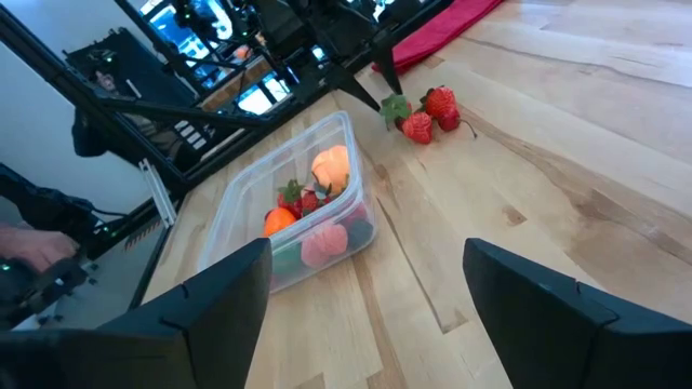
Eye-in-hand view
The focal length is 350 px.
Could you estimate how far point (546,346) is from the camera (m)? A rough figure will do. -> Roughly 0.07 metres from the viewpoint.
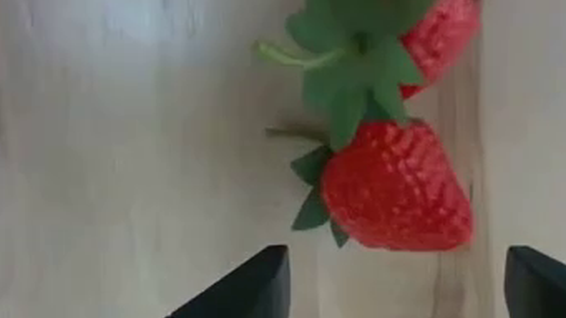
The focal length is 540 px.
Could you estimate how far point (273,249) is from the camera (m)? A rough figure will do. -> Roughly 0.11 metres from the viewpoint.
